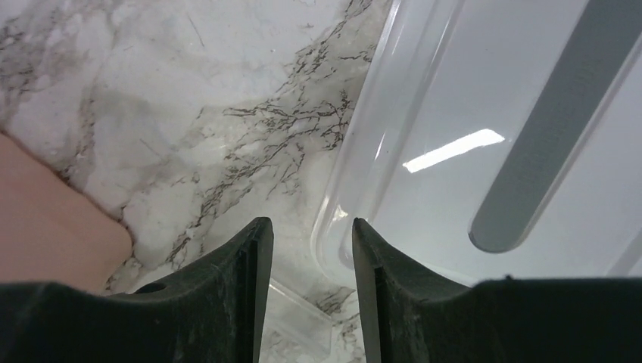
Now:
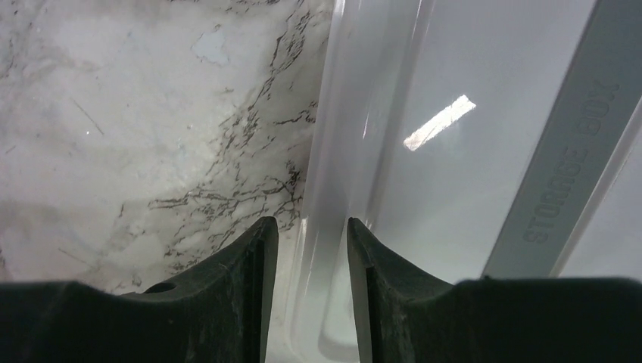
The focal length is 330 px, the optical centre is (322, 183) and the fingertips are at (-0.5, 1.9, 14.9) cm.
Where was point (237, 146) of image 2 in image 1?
[306, 72]
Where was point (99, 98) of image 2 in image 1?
[208, 17]
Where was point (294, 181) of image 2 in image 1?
[344, 108]
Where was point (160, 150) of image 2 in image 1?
[244, 66]
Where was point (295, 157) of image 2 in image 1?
[349, 88]
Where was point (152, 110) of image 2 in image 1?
[247, 32]
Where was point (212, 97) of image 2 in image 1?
[295, 29]
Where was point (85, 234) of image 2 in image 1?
[165, 129]
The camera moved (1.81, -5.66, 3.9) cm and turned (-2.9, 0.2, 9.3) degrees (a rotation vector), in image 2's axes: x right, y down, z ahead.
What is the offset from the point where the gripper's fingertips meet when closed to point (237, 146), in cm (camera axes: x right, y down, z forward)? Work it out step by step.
Match in image 1: (306, 72)
Lens distortion: small
With the camera's turn undone = (306, 72) rotated by (2.9, -0.2, -9.3) degrees = (285, 57)
Shift in y = 57 - 146 = -89 px
Pixels from centre = 57 - 183 = -126 px
Depth = (focal length × move down - pixels from centre × move ahead) / shift = (330 × (-5.66) - (-126) × 3.9) / (-89) = (-1867.8 - (-491.4)) / (-89) = -1376.4 / (-89) = 15.5 cm
Right of the camera = (x - centre x) × depth / focal length = (237 - 322) × 15.5 / 330 = -4.0 cm
Down from the camera = (y - centre y) × depth / focal length = (146 - 183) × 15.5 / 330 = -1.7 cm
Offset = (right, down, depth) - fingertips = (-4.0, -1.7, 15.5) - (-0.5, 1.9, 14.9) = (-3.5, -3.6, 0.6) cm
If I closed now, would that point be between the fingertips? no
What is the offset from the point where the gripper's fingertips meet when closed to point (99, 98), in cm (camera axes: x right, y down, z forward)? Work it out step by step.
Match in image 1: (208, 17)
Lens distortion: small
With the camera's turn undone = (208, 17) rotated by (2.9, -0.2, -9.3) degrees = (176, 17)
Shift in y = 17 - 98 = -81 px
Pixels from centre = 17 - 183 = -166 px
Depth = (focal length × move down - pixels from centre × move ahead) / shift = (330 × (-5.66) - (-166) × 3.9) / (-81) = (-1867.8 - (-647.4)) / (-81) = -1220.4 / (-81) = 15.1 cm
Right of the camera ≈ -10.4 cm
Down from the camera ≈ -3.9 cm
Offset = (right, down, depth) - fingertips = (-10.4, -3.9, 15.1) - (-0.5, 1.9, 14.9) = (-9.9, -5.8, 0.2) cm
If I closed now, would that point be between the fingertips? no
